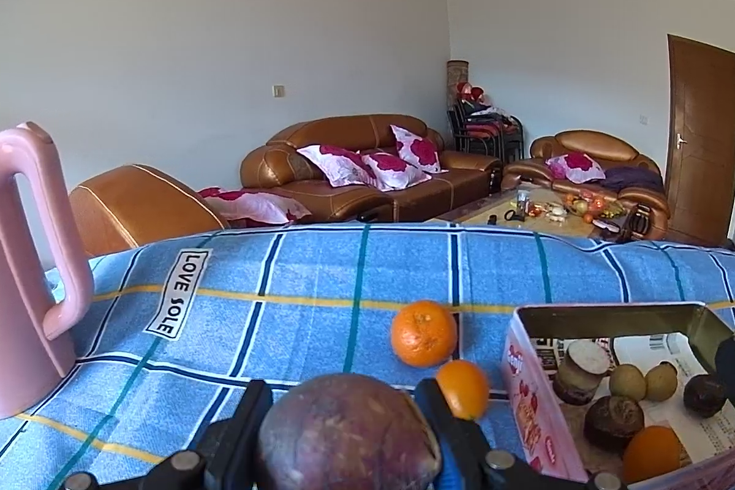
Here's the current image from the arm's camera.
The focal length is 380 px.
In a depth map where nearer surfaces are rendered brighter, which of the round dark purple fruit @ column 347, row 456 or the orange @ column 422, row 329 would appear brighter? -> the round dark purple fruit
If you ran a tape measure from the lens to each object, which of the orange @ column 422, row 329 or the round dark purple fruit @ column 347, row 456 would give the larger reading? -> the orange
